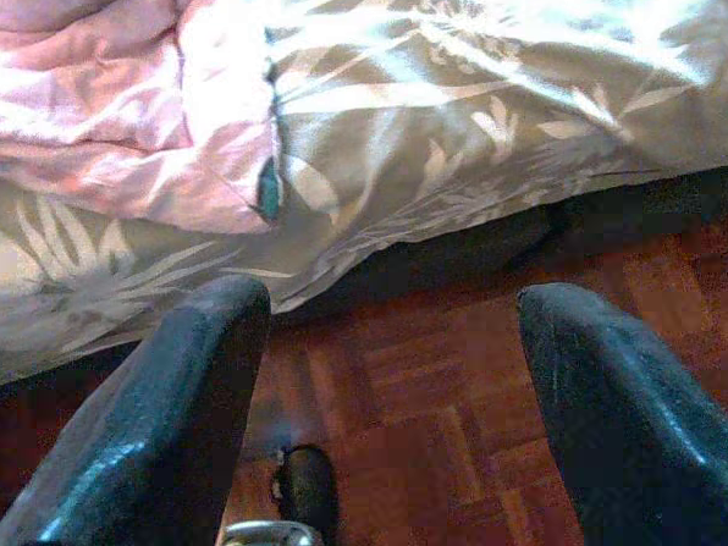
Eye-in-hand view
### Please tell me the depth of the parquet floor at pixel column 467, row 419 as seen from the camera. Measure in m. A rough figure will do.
0.73

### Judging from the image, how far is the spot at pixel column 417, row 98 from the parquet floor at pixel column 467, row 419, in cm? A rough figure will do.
54

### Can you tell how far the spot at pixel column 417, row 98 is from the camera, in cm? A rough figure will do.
33

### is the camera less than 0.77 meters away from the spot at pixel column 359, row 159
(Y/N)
Y

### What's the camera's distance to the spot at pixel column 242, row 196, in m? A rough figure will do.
0.30

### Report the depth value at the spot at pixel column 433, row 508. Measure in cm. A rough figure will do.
71

